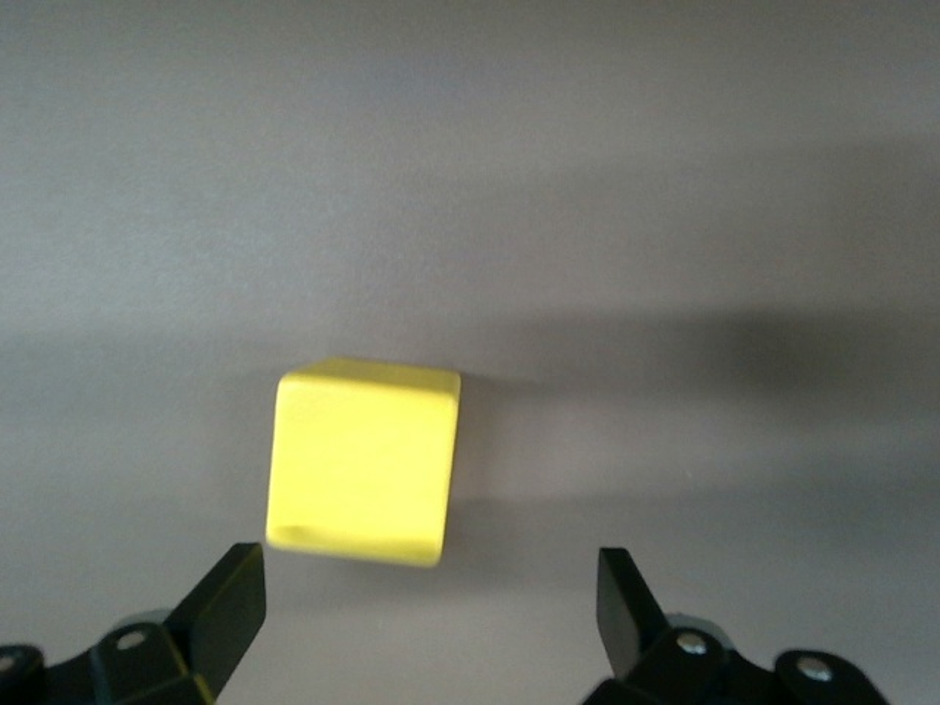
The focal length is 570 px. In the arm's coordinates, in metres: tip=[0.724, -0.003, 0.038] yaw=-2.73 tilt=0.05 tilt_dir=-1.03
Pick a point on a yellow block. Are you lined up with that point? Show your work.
Yellow block: pixel (363, 429)
Where the gripper would land: (436, 559)
Error right in the picture: about -0.019 m
Error up in the picture: about 0.040 m
Picture right, in the arm's axes = (cos(yaw), sin(yaw)) = (cos(-2.73), sin(-2.73)) = (-0.916, -0.400)
Picture up, in the arm's axes = (-sin(yaw), cos(yaw)) = (0.400, -0.916)
Move = error right * picture right + error up * picture up = -0.019 * (-0.916, -0.400) + 0.040 * (0.400, -0.916) = (0.033, -0.029) m
Goal = tip + move = (0.724, -0.003) + (0.033, -0.029) = (0.757, -0.032) m
Distance to move = sqrt(0.033^2 + (-0.029)^2) = 0.044 m
Lined up (within 0.02 m)? 0.044 >= 0.02, so no
